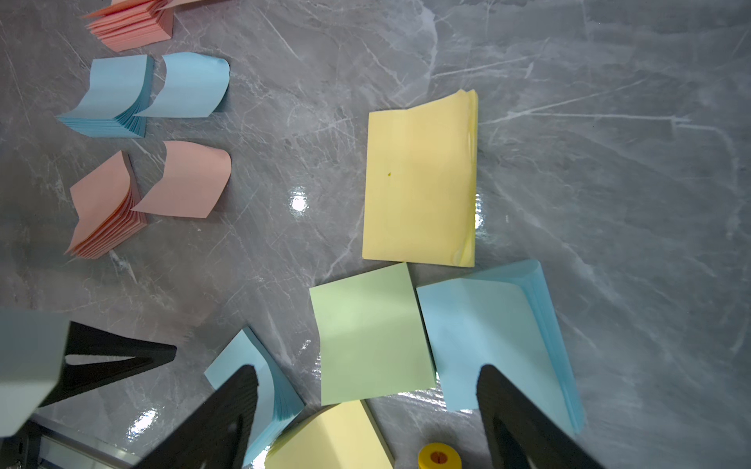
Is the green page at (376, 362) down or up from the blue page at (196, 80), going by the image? down
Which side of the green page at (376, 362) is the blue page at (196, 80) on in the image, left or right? left
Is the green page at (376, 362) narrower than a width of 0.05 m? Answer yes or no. no
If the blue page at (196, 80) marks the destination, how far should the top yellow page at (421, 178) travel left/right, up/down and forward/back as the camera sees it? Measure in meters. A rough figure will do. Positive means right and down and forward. -0.20, -0.10, 0.07
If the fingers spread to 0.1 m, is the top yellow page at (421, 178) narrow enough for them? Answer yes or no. yes
